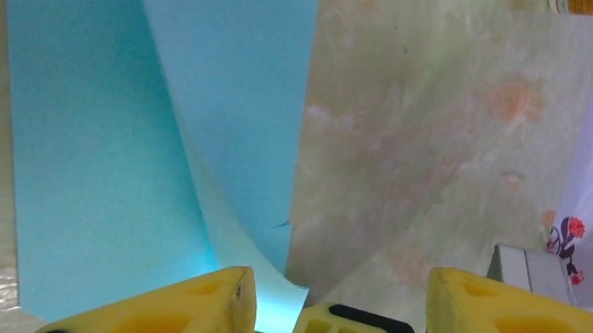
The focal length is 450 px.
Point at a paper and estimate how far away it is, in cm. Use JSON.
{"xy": [110, 223], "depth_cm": 13.4}
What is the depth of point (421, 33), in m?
0.246
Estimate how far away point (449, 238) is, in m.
0.348
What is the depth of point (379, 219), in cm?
25.7
